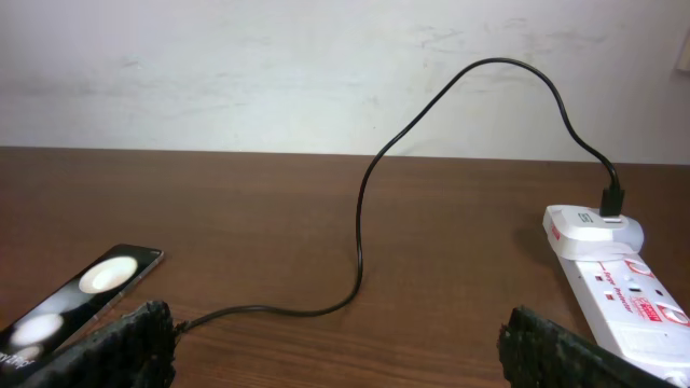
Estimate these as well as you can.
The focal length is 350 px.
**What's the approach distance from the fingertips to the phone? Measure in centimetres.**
17.0

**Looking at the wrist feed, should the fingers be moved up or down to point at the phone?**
down

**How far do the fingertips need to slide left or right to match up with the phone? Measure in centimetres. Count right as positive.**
-26.6

